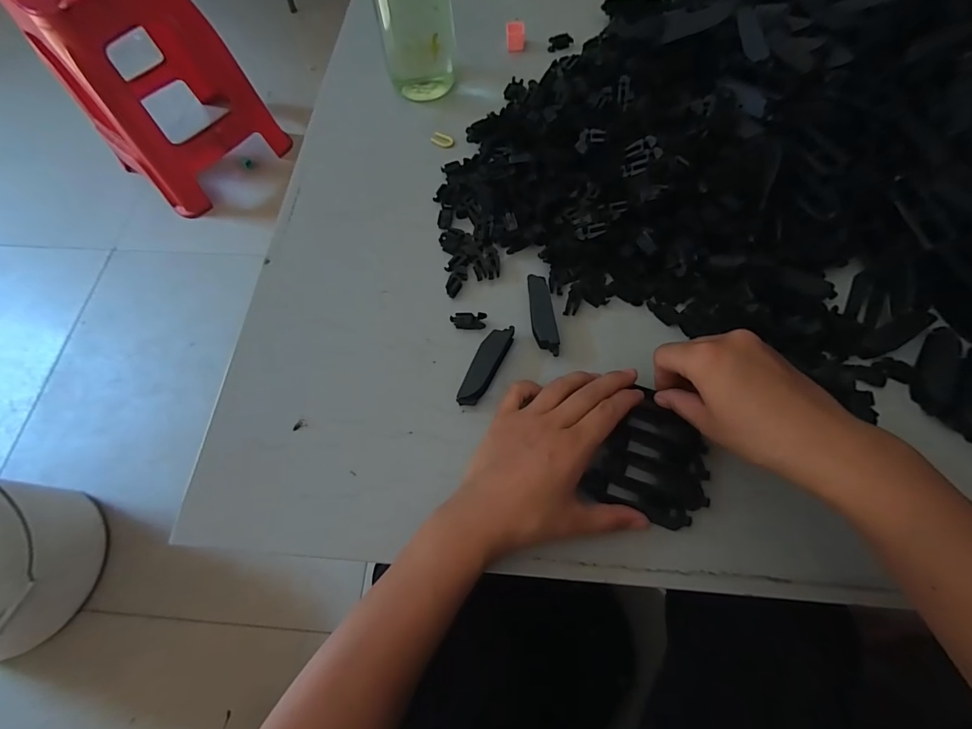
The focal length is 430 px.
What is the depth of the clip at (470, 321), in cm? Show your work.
Opposite edges: (449, 318), (486, 317)
Physical span ≈ 3.1 cm
Span in pixels = √((486 - 449)² + (318 - 317)²) = 37 px
Distance = focal length · physical span / span in pixels = 430 · 3.1 / 37 = 36.0 cm
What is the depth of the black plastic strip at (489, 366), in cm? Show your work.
Opposite edges: (505, 328), (463, 405)
Physical span ≈ 6.9 cm
Span in pixels = √((505 - 463)² + (405 - 328)²) = 88 px
Distance = focal length · physical span / span in pixels = 430 · 6.9 / 88 = 33.7 cm
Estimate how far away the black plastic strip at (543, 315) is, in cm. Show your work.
Opposite edges: (533, 274), (549, 351)
Physical span ≈ 6.6 cm
Span in pixels = √((549 - 533)² + (351 - 274)²) = 79 px
Distance = focal length · physical span / span in pixels = 430 · 6.6 / 79 = 35.9 cm
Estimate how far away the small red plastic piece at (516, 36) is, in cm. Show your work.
Opposite edges: (515, 20), (516, 52)
Physical span ≈ 3.7 cm
Span in pixels = √((516 - 515)² + (52 - 20)²) = 32 px
Distance = focal length · physical span / span in pixels = 430 · 3.7 / 32 = 49.7 cm
